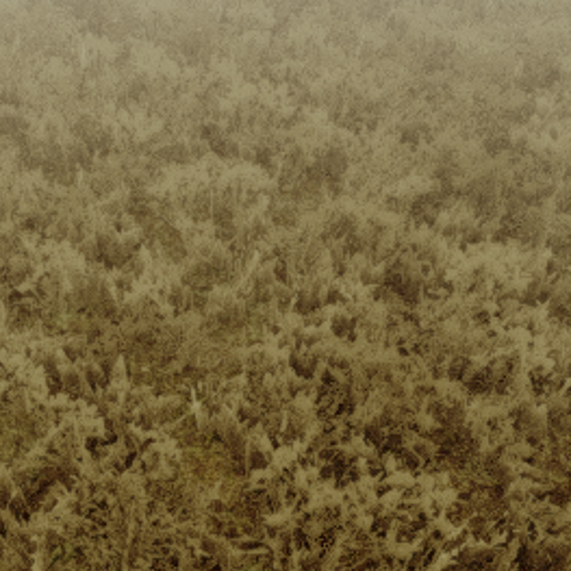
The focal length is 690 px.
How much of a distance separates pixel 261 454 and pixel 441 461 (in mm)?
946

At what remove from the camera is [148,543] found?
11.5 feet

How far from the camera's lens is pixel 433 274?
205 inches

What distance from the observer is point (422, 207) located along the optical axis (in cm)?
593

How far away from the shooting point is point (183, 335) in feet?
14.7

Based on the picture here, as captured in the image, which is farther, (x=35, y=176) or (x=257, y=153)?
(x=257, y=153)

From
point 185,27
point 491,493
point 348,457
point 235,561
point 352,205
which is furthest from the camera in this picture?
point 185,27

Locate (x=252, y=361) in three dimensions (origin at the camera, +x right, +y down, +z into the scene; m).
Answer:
(-0.25, 0.50, 4.76)

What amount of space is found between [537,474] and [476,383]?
72cm

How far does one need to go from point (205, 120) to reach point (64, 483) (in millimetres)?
3635

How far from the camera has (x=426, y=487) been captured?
377 cm

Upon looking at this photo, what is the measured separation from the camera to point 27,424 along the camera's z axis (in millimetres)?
4117

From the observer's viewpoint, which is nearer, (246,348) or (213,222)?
(246,348)

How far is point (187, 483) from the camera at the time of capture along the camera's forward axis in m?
3.92

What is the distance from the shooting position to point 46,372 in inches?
171

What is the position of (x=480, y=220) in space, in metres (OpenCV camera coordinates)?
(1.48, -0.54, 5.92)

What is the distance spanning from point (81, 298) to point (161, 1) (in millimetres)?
4452

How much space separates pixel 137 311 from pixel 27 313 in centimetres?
84

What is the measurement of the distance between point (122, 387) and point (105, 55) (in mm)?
4479

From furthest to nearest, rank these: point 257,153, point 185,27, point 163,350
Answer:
point 185,27 > point 257,153 > point 163,350

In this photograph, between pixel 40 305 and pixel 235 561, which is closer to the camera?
pixel 235 561

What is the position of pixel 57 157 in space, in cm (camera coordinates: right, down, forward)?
(-210, -118, 606)

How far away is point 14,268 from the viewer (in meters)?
4.72
